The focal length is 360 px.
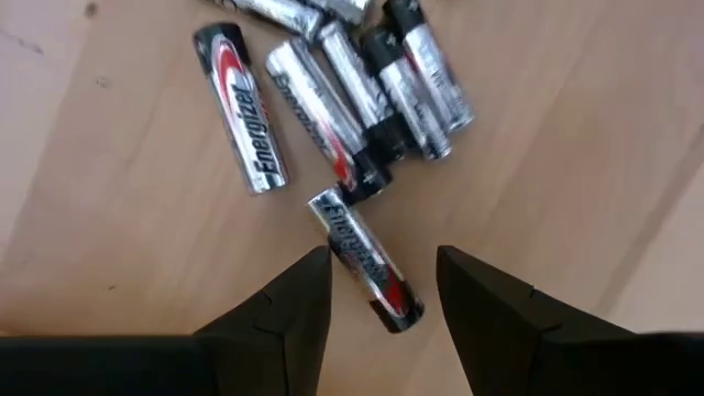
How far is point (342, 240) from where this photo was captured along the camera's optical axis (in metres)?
0.104

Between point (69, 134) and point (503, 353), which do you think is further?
point (69, 134)

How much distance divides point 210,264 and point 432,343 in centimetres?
7.8

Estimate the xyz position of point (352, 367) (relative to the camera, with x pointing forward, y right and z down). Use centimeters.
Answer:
(12.1, -0.1, 5.6)

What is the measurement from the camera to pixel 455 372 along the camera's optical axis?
12.1 centimetres

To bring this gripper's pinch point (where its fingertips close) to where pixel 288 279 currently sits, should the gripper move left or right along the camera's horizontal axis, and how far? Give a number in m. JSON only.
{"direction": "left", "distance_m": 0.025}

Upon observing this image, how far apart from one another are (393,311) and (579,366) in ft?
0.204

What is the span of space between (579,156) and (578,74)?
0.025m

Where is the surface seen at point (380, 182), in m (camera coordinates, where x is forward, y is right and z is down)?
(0.103, 0.007, -0.006)

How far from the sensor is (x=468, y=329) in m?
0.085

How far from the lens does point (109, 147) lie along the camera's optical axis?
110 mm

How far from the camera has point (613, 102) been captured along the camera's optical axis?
0.110 metres

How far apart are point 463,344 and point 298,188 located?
64mm

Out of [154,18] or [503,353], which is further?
[154,18]

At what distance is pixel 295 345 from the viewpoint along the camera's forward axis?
0.068m

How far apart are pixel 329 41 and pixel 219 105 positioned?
0.117 feet

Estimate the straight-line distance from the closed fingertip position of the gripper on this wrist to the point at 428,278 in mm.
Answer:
17

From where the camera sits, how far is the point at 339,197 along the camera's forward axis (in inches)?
4.05

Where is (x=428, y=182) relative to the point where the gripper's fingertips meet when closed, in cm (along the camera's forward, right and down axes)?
(0.3, 1.3, -2.5)

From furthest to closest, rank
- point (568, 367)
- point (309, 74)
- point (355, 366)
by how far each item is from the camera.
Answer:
point (355, 366)
point (309, 74)
point (568, 367)

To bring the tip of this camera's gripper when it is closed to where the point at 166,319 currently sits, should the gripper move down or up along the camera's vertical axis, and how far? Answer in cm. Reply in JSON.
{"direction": "down", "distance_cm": 2.0}

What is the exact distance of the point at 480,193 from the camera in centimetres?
11.3

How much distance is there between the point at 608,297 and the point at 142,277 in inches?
6.09

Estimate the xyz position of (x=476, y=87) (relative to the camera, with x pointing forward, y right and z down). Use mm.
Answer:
(109, 37, -35)

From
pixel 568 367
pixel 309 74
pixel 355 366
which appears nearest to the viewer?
pixel 568 367

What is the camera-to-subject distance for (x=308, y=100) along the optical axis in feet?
0.327
